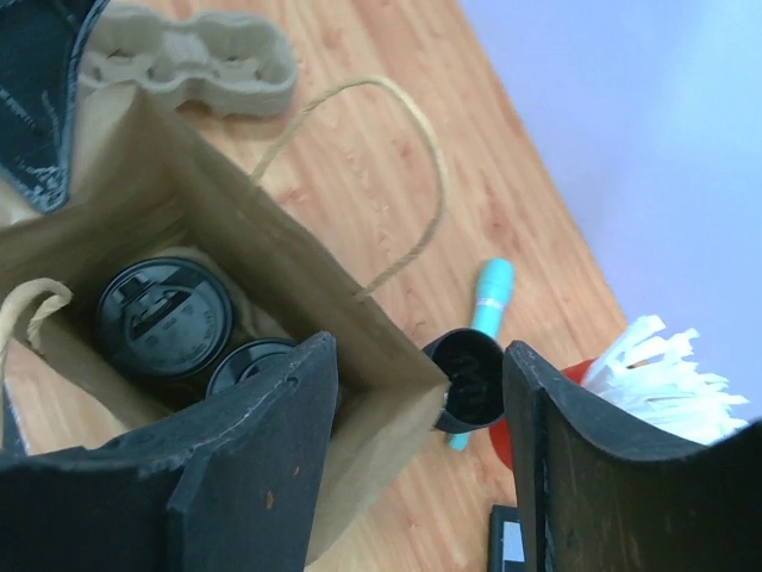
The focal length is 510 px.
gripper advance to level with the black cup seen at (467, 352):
18 cm.
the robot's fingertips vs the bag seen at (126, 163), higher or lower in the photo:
Lower.
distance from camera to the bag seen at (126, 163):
29 cm.
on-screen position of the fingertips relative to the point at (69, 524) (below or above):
Above.
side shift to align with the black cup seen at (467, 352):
Right: 3 cm.
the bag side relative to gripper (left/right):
Left.
